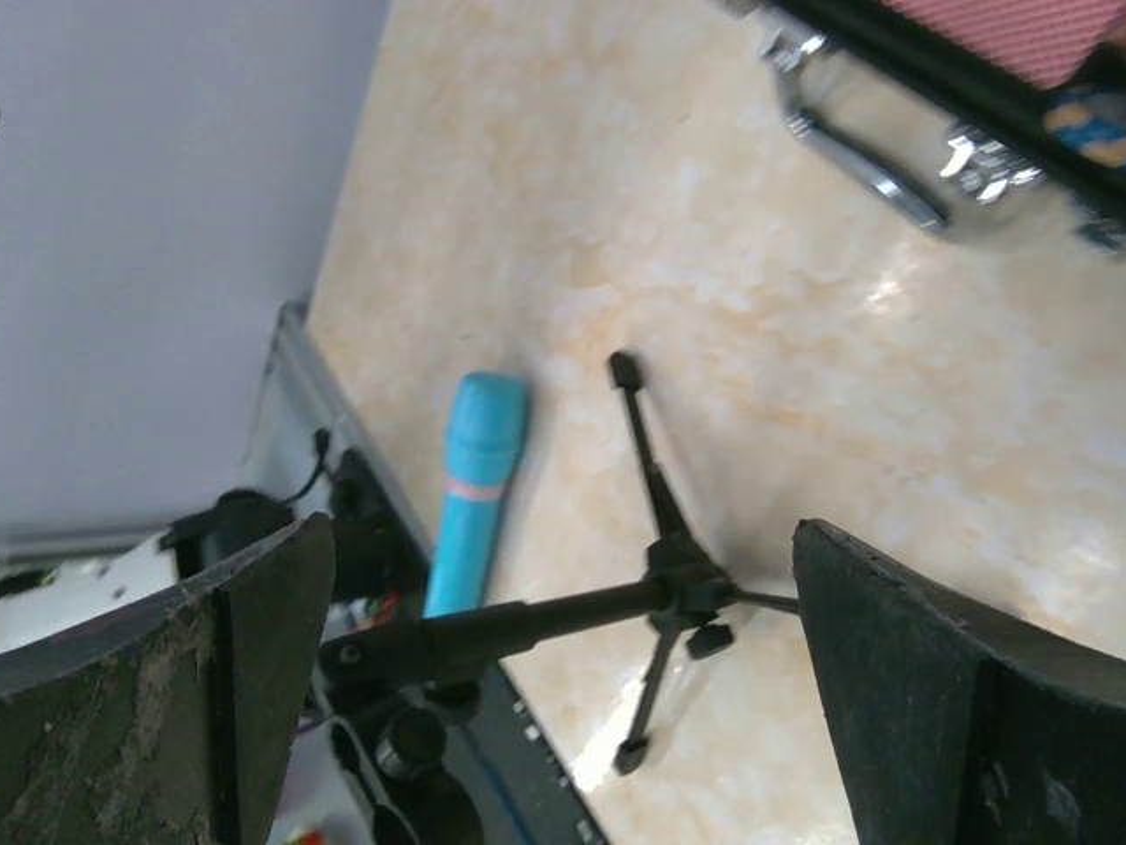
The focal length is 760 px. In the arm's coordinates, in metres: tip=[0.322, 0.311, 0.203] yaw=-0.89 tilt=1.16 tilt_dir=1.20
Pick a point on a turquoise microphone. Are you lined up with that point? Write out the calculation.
Turquoise microphone: at (486, 421)
Where the gripper would land if lowered straight down: (958, 503)
Gap right in the image: about -0.248 m
Gap up in the image: about 0.037 m
Image right, in the arm's axes = (cos(yaw), sin(yaw)) = (cos(-0.89), sin(-0.89)) = (0.629, -0.777)
Image up, in the arm's axes = (-sin(yaw), cos(yaw)) = (0.777, 0.629)
Move = gap right * image right + gap up * image up = -0.248 * (0.629, -0.777) + 0.037 * (0.777, 0.629) = (-0.127, 0.216) m
Target = tip + move = (0.322, 0.311) + (-0.127, 0.216) = (0.195, 0.527) m
Distance to move = sqrt((-0.127)^2 + 0.216^2) = 0.251 m
Lined up (within 0.02 m)? 0.251 >= 0.02, so no
